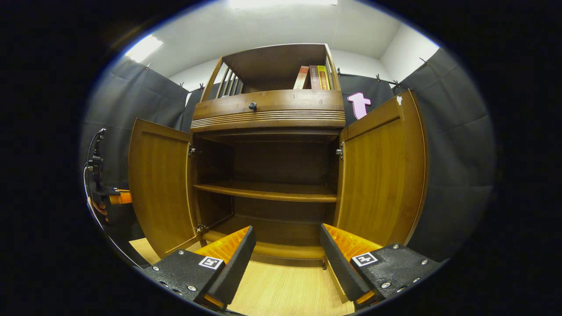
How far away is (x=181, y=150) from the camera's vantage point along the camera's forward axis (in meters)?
0.433

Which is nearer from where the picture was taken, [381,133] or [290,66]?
[381,133]

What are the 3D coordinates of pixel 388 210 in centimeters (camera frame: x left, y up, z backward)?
(-16.4, -8.6, -16.0)

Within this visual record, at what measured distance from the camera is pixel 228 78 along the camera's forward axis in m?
0.730

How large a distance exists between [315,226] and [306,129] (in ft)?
2.218

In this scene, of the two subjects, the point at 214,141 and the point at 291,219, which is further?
the point at 291,219

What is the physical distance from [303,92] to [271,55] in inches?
19.90

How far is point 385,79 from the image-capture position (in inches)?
33.90

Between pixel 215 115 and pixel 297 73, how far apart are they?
0.672 m

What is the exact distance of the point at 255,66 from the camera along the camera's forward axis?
0.705m

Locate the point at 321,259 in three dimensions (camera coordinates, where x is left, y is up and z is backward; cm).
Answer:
(-16.1, -45.7, -42.6)

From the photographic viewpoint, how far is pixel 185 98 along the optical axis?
3.246ft

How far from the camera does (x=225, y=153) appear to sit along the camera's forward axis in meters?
0.762

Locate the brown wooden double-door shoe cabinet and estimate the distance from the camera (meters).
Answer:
(268, 114), 0.418 meters

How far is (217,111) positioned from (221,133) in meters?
0.098

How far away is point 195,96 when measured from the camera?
3.158ft

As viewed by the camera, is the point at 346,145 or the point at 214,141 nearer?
the point at 346,145

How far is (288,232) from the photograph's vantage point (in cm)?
67.8
